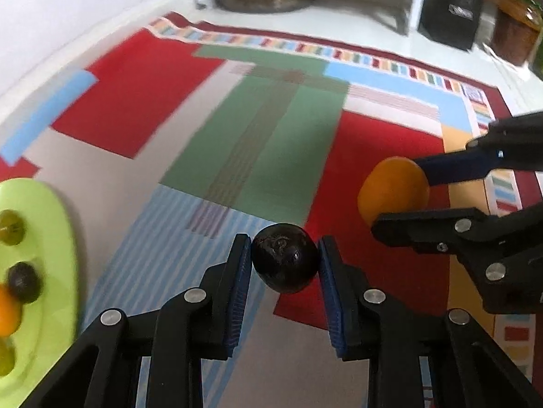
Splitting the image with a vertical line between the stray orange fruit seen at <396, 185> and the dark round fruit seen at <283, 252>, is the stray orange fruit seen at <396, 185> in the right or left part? right
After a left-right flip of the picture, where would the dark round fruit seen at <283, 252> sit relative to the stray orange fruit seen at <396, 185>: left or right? right
